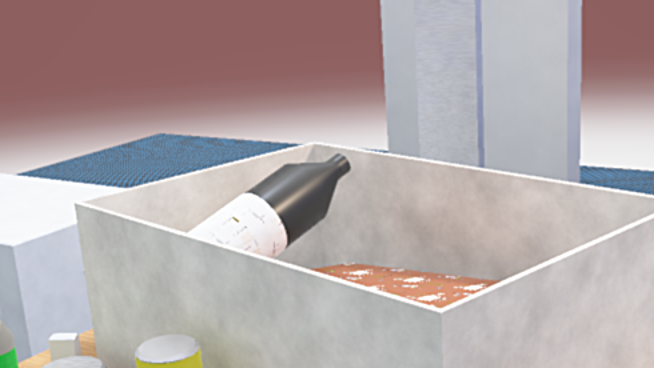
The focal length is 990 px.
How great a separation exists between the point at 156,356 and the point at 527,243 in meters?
0.489

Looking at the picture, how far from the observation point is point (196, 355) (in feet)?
3.291

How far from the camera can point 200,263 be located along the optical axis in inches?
41.07

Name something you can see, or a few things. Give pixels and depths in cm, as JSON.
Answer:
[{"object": "block", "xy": [64, 346], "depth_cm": 129.3}]

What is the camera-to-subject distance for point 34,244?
2.550 meters

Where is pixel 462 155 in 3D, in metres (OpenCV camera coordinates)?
(0.404, -0.085, 2.954)

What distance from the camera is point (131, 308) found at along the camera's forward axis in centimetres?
118.0

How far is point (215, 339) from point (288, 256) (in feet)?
1.403

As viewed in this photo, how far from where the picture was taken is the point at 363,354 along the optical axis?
876mm

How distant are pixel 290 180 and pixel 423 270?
0.243 meters

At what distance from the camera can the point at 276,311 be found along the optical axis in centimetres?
96.0

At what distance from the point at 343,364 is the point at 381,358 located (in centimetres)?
5.4

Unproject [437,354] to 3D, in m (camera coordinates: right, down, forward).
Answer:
(0.091, 0.140, 0.806)

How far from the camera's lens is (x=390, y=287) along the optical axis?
115.7cm

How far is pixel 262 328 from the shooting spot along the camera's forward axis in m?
0.986
